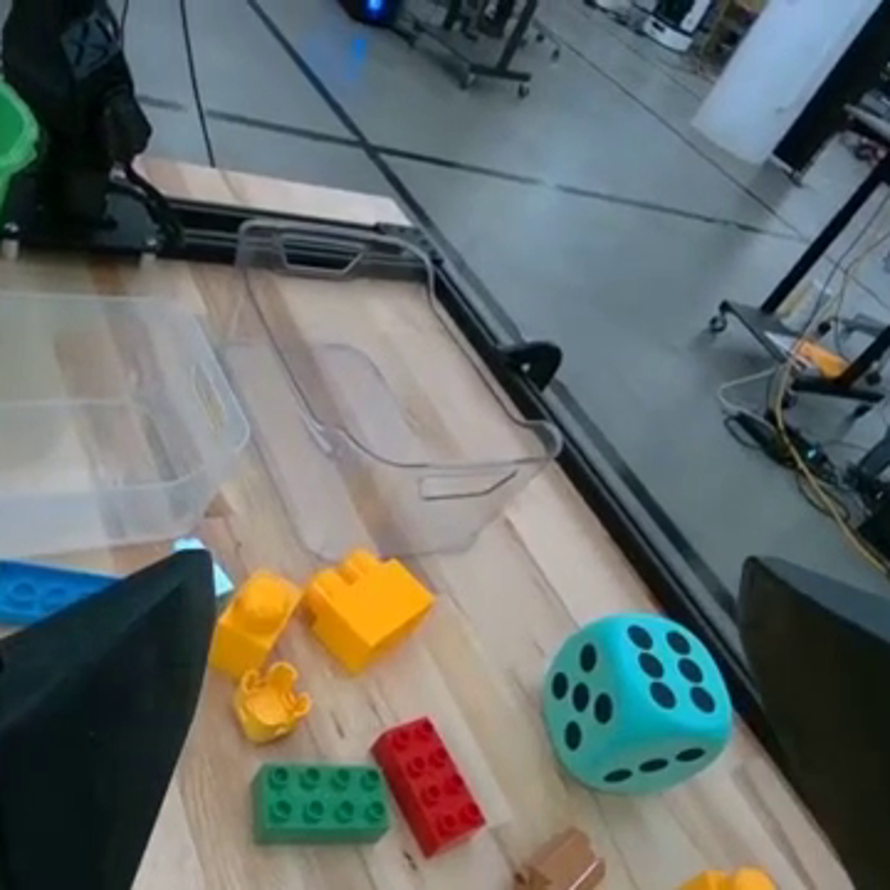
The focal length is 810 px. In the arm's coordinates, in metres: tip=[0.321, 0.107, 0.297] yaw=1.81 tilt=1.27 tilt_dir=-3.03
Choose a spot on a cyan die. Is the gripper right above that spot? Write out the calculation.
Cyan die: at (639, 718)
Where the gripper would land: below the picture
Offset right in the picture ≈ 0.228 m
Offset up in the picture ≈ 0.179 m
Picture right, in the arm's axes = (cos(yaw), sin(yaw)) = (cos(1.81), sin(1.81)) = (-0.237, 0.972)
Picture up, in the arm's axes = (-sin(yaw), cos(yaw)) = (-0.972, -0.237)
Move = offset right × picture right + offset up × picture up = 0.228 × (-0.237, 0.972) + 0.179 × (-0.972, -0.237) = (-0.228, 0.179) m
Target = tip + move = (0.321, 0.107) + (-0.228, 0.179) = (0.093, 0.286) m
Distance to move = √((-0.228)² + 0.179²) = 0.290 m
Lined up (within 0.02 m)? 0.290 ≥ 0.02, so no
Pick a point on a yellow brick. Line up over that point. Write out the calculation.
Yellow brick: at (265, 601)
Where the gripper would land: below the picture
Offset right in the picture ≈ 0.014 m
Offset up in the picture ≈ 0.206 m
Picture right, in the arm's axes = (cos(yaw), sin(yaw)) = (cos(1.81), sin(1.81)) = (-0.237, 0.972)
Picture up, in the arm's axes = (-sin(yaw), cos(yaw)) = (-0.972, -0.237)
Move = offset right × picture right + offset up × picture up = 0.014 × (-0.237, 0.972) + 0.206 × (-0.972, -0.237) = (-0.204, -0.035) m
Target = tip + move = (0.321, 0.107) + (-0.204, -0.035) = (0.117, 0.072) m
Distance to move = √((-0.204)² + (-0.035)²) = 0.207 m
Lined up before moving (within 0.02 m)? 0.207 ≥ 0.02, so no
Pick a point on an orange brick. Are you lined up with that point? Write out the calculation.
Orange brick: at (369, 601)
Where the gripper would land: below the picture
Offset right in the picture ≈ 0.079 m
Offset up in the picture ≈ 0.243 m
Picture right, in the arm's axes = (cos(yaw), sin(yaw)) = (cos(1.81), sin(1.81)) = (-0.237, 0.972)
Picture up, in the arm's axes = (-sin(yaw), cos(yaw)) = (-0.972, -0.237)
Move = offset right × picture right + offset up × picture up = 0.079 × (-0.237, 0.972) + 0.243 × (-0.972, -0.237) = (-0.255, 0.019) m
Target = tip + move = (0.321, 0.107) + (-0.255, 0.019) = (0.066, 0.126) m
Distance to move = √((-0.255)² + 0.019²) = 0.256 m
Lined up (within 0.02 m)? 0.256 ≥ 0.02, so no
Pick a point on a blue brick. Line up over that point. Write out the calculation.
Blue brick: at (35, 589)
Where the gripper would land: below the picture
Offset right in the picture ≈ -0.100 m
Offset up in the picture ≈ 0.205 m
Picture right, in the arm's axes = (cos(yaw), sin(yaw)) = (cos(1.81), sin(1.81)) = (-0.237, 0.972)
Picture up, in the arm's axes = (-sin(yaw), cos(yaw)) = (-0.972, -0.237)
Move = offset right × picture right + offset up × picture up = -0.100 × (-0.237, 0.972) + 0.205 × (-0.972, -0.237) = (-0.176, -0.146) m
Target = tip + move = (0.321, 0.107) + (-0.176, -0.146) = (0.145, -0.039) m
Distance to move = √((-0.176)² + (-0.146)²) = 0.229 m
Lined up before moving (within 0.02 m)? 0.229 ≥ 0.02, so no
